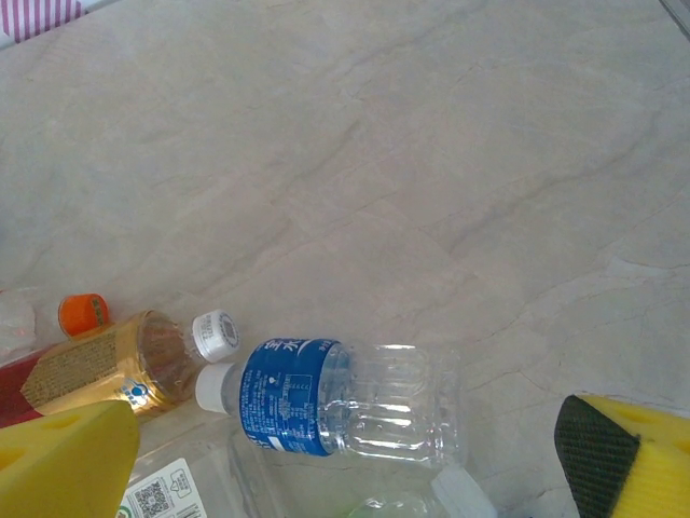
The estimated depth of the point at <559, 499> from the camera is 23.5 cm.
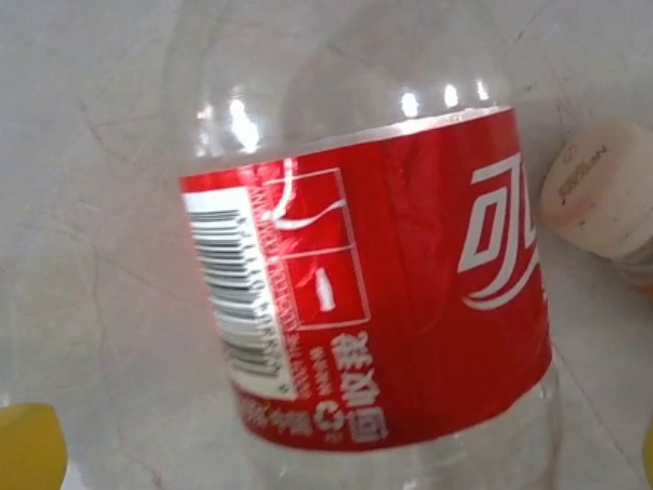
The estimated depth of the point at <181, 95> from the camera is 13.1 cm.
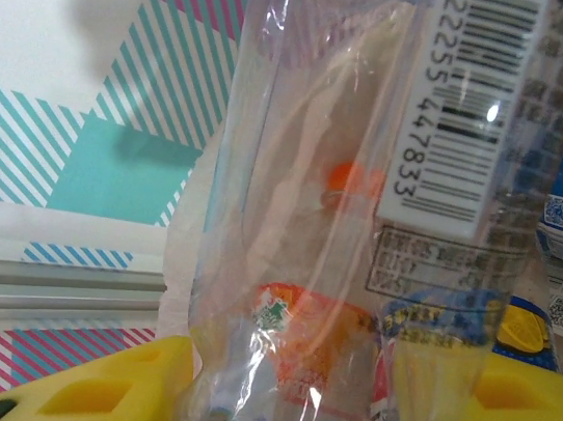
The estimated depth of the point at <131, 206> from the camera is 33.5 cm.
